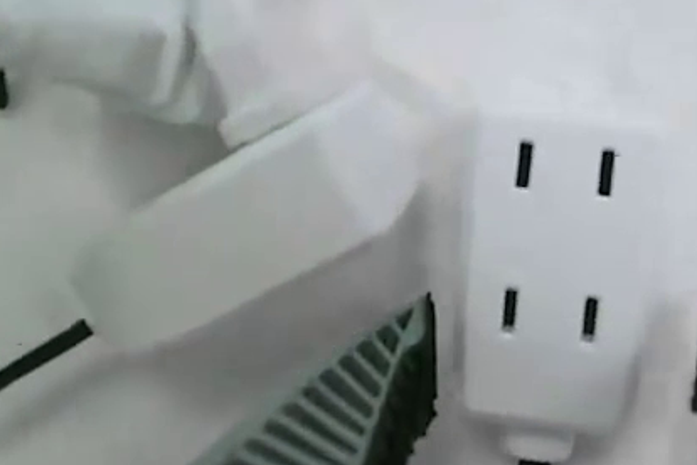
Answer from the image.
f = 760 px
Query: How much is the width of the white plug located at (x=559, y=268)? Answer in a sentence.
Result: The width across the white plug located at (x=559, y=268) works out to 2.7 centimeters.
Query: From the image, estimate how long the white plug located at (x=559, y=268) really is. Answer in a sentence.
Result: Physically, the white plug located at (x=559, y=268) is about 5.4 centimeters in length.
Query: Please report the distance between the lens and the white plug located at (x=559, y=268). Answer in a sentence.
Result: The depth at the white plug located at (x=559, y=268) is 11.3 centimeters.
